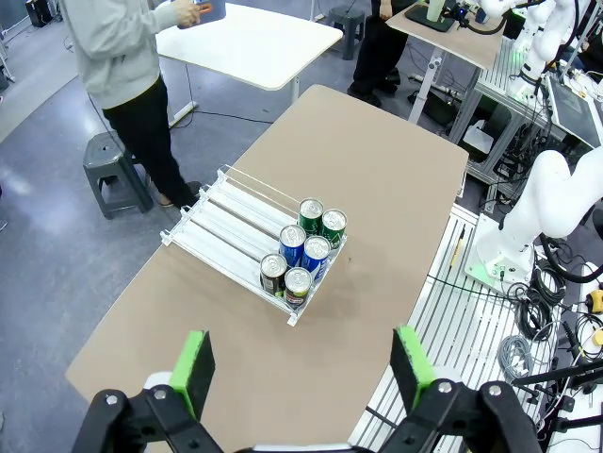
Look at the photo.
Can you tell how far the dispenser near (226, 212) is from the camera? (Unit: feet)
2.7 feet

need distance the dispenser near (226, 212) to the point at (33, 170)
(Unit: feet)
7.2 feet

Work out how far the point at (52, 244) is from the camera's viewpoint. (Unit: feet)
5.5 feet

